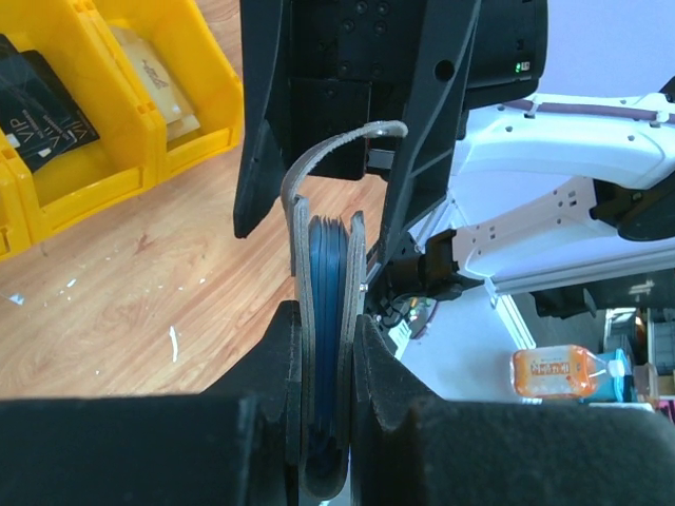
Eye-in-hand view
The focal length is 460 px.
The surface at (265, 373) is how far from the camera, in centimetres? The camera is 8.8 cm from the surface at (265, 373).
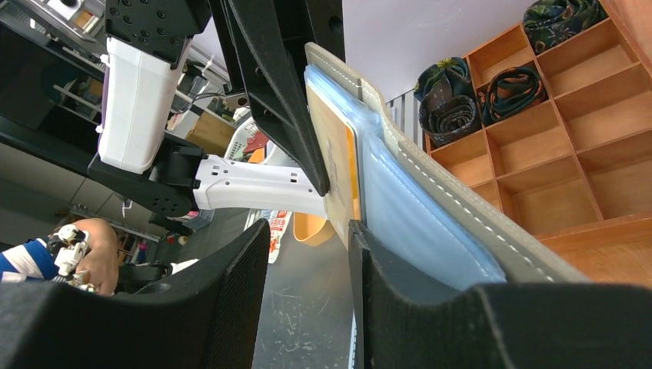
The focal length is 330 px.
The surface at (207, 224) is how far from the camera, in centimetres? The camera is 336.2 cm from the surface at (207, 224).
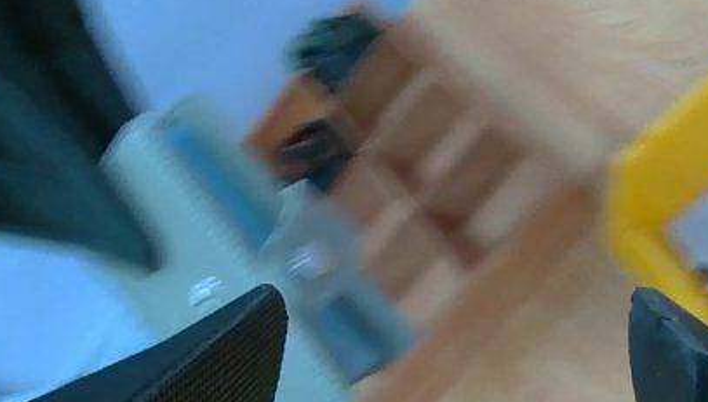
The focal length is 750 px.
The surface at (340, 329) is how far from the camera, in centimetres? The camera is 22.4 cm from the surface at (340, 329).
